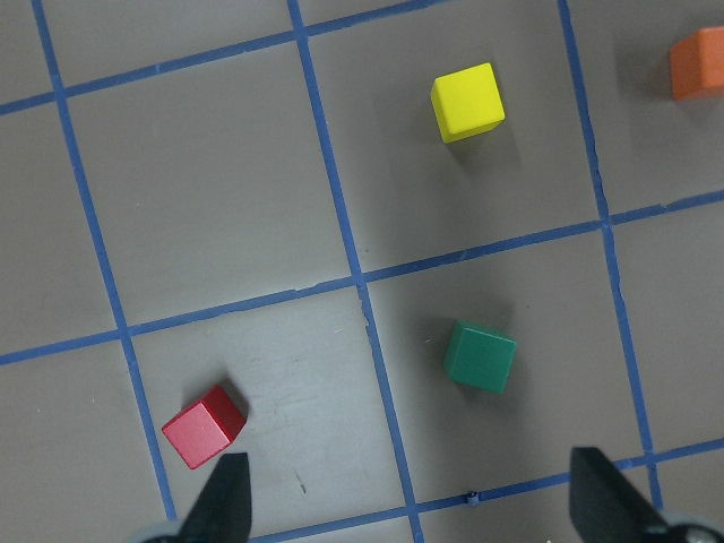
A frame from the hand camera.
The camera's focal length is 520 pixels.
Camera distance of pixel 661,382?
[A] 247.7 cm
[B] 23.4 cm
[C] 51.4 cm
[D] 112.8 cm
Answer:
[C]
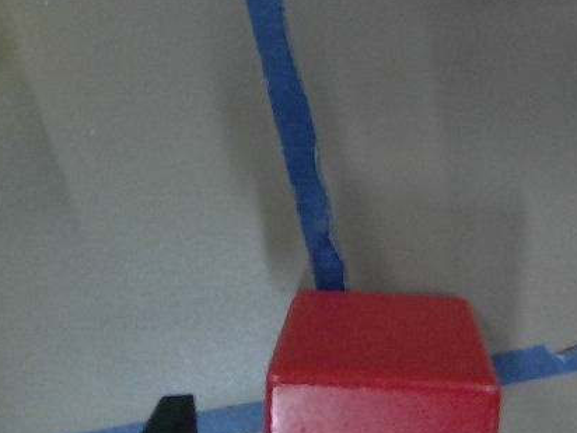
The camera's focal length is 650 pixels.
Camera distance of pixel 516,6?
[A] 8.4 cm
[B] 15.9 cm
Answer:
[B]
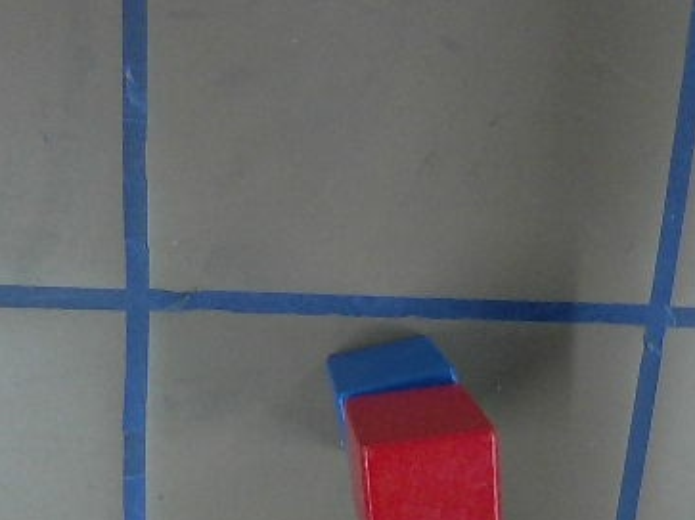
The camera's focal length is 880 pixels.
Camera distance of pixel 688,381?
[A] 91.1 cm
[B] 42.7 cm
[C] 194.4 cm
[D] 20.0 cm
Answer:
[B]
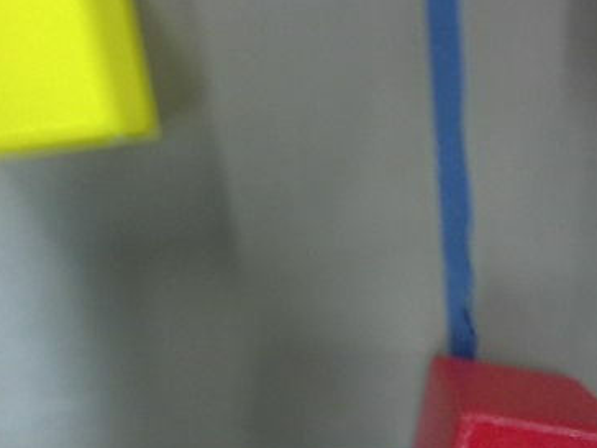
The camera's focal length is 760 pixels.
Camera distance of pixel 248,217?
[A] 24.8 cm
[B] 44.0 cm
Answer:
[A]
